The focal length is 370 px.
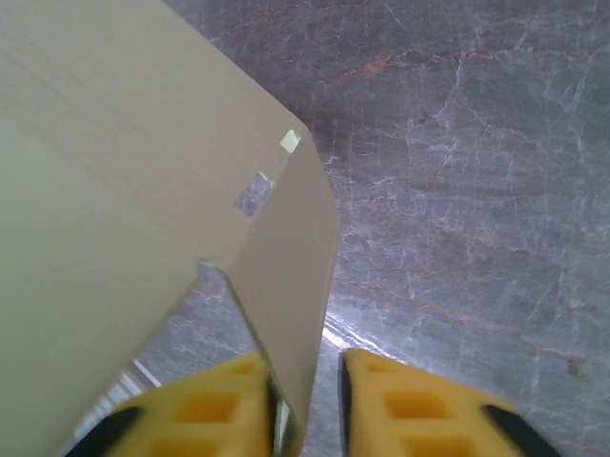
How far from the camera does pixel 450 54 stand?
0.249m

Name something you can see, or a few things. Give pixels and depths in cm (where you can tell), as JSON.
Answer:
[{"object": "bench", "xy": [477, 171], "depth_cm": 24.3}, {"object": "paper box", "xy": [114, 190]}]

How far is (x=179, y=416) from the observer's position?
2.46 inches

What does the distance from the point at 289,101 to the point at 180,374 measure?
0.935 ft

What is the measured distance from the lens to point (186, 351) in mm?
369

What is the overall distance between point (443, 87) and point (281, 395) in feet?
0.782

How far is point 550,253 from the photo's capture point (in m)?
0.224

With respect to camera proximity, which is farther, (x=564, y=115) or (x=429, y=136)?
(x=429, y=136)

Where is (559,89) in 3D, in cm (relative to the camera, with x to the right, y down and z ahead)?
(14.9, -8.1, 22.0)

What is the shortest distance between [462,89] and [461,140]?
34 mm

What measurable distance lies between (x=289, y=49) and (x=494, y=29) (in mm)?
154

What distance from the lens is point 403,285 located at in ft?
0.875

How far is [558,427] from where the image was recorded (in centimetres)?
22.4

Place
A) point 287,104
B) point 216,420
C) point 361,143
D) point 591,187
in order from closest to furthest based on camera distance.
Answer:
point 216,420 → point 591,187 → point 361,143 → point 287,104

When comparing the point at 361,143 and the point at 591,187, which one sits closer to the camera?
the point at 591,187

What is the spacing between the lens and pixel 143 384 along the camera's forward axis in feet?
1.307

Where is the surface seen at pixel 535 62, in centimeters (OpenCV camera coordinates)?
(13.9, -10.0, 22.6)

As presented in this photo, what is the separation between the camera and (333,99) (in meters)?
0.290
